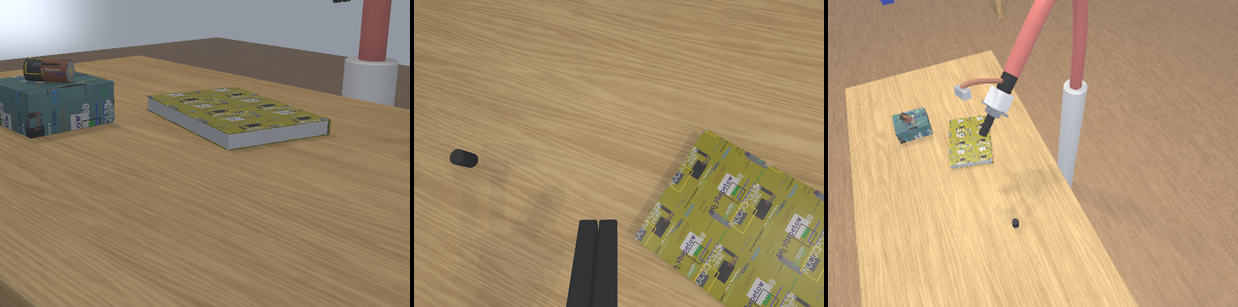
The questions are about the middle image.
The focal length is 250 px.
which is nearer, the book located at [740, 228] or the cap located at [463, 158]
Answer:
book
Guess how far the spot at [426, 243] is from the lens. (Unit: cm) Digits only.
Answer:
30.0
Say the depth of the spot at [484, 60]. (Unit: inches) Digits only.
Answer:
13.7
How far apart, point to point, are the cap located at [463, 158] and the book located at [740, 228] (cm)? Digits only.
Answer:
30.6
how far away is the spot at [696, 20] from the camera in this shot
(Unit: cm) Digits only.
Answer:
30.9
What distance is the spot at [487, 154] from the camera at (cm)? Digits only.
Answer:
31.4
